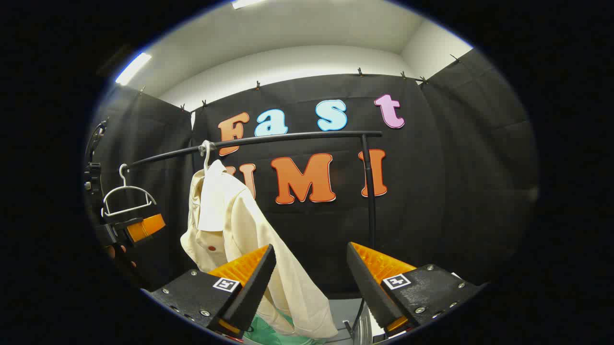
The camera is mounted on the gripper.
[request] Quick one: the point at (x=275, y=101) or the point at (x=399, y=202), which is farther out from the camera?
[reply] point at (x=275, y=101)
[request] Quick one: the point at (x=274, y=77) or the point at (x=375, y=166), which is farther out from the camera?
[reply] point at (x=274, y=77)
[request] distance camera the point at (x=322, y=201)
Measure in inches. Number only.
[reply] 35.9
